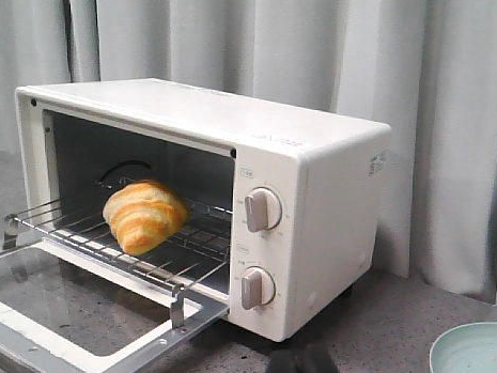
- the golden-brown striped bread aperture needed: 3 inches
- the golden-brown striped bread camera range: 21 inches
